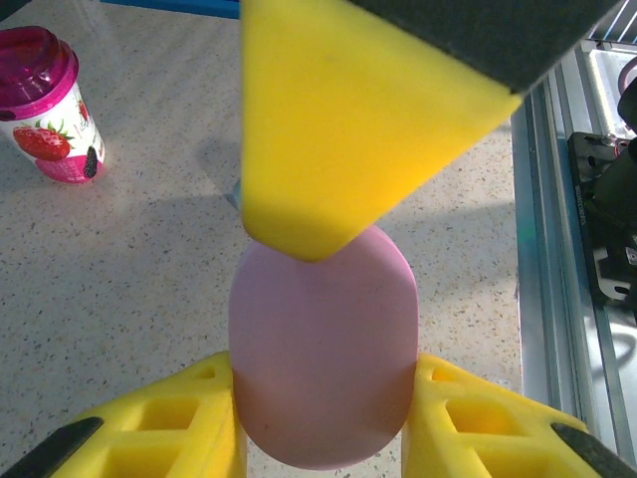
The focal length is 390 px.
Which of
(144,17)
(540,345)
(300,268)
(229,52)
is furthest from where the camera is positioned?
(144,17)

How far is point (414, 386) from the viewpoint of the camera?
7.6cm

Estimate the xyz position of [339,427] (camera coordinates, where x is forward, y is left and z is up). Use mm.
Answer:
(77, -4, -38)

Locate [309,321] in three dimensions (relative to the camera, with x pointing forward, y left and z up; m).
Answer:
(0.075, 0.002, -0.016)

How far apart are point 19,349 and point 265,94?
327mm

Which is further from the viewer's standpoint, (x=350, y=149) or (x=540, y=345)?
(x=540, y=345)

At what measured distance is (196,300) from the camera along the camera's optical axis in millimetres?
301

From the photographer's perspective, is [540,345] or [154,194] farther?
[154,194]

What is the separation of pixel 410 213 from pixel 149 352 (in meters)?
0.24

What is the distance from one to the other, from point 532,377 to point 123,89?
51.0 centimetres

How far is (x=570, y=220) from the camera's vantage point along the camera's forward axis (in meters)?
0.35

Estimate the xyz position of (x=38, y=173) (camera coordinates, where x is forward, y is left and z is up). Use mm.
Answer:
(379, 277, 64)

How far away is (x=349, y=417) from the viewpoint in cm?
7.7

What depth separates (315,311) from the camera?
0.07 metres

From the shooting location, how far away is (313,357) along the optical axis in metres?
0.08

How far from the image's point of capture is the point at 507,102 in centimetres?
4.3

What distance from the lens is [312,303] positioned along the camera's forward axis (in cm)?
7.5

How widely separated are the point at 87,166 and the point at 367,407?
1.235 feet

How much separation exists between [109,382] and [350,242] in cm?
26.1

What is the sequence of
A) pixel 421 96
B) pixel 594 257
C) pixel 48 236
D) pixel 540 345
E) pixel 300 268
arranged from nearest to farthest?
pixel 421 96
pixel 300 268
pixel 540 345
pixel 594 257
pixel 48 236

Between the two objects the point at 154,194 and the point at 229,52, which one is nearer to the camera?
the point at 154,194

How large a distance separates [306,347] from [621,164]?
1.170 feet

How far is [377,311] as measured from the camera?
7.6cm
